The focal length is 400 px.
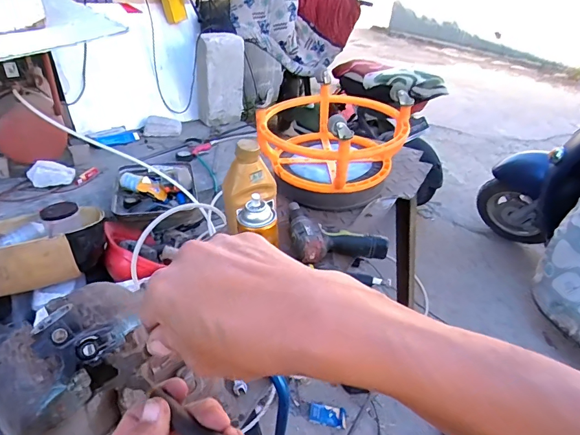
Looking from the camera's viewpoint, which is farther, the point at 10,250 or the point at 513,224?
the point at 513,224

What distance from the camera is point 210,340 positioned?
0.21m

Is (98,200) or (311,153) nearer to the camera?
(311,153)

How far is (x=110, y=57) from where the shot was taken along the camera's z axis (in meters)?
1.73

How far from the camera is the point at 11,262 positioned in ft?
3.13

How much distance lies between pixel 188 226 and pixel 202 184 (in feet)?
0.58

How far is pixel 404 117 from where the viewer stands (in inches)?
34.01

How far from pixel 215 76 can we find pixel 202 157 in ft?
1.23

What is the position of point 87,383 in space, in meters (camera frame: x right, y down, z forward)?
(-0.186, 0.152, 0.360)

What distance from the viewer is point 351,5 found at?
1.86m

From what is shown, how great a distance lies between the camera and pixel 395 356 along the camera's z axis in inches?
7.93

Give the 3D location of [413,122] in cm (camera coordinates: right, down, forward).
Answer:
(56.4, -43.2, 182.8)

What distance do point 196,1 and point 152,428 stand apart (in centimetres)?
189.4

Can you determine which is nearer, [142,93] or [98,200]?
[98,200]

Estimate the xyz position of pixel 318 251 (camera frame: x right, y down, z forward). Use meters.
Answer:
(0.050, 0.061, 0.720)

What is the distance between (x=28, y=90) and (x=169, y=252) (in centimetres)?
68.2

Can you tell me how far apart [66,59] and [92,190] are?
615 millimetres

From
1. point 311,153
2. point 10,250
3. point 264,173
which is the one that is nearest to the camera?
point 264,173

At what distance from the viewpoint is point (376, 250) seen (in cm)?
73.8

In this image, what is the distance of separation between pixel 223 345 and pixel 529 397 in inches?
6.26

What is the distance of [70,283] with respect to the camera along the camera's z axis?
43.06 inches

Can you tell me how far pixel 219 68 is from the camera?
168.6cm

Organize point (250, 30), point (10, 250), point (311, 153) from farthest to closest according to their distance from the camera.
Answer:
1. point (250, 30)
2. point (10, 250)
3. point (311, 153)
